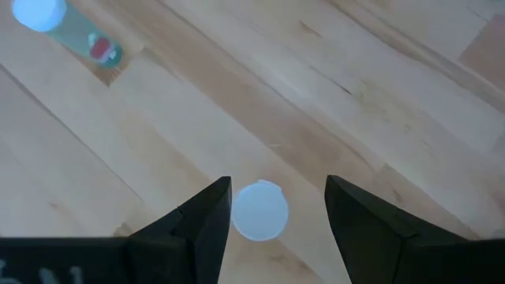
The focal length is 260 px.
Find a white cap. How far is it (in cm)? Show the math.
Position in the image: (260, 210)
Edges: (247, 186), (272, 238)
Size in the image = √((272 - 247)² + (238 - 186)²) = 58 px
Physical size ≈ 2.7 cm
Distance = focal length · physical size / size in the image = 260 · 2.7 / 58 = 12.1 cm
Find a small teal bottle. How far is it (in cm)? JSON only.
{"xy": [51, 16], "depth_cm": 13.9}
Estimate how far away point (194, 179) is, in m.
0.186
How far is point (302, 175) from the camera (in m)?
0.180
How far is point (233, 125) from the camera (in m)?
0.187
